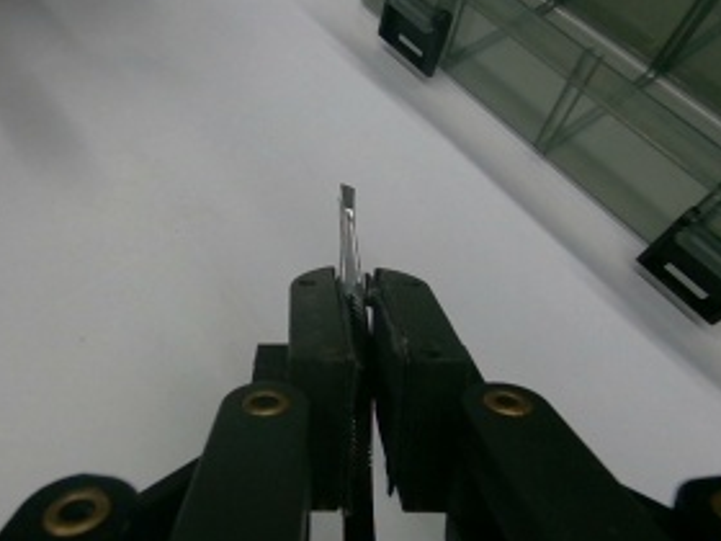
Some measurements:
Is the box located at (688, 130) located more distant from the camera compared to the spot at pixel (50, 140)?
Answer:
no
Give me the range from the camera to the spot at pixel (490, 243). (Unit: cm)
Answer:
roughly 17.5 cm
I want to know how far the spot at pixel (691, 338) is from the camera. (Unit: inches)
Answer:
roughly 6.6 in
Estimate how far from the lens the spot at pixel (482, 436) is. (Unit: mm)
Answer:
roughly 65 mm
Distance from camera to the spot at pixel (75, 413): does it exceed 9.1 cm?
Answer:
yes
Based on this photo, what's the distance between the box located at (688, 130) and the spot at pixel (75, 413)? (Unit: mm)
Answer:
roughly 171 mm
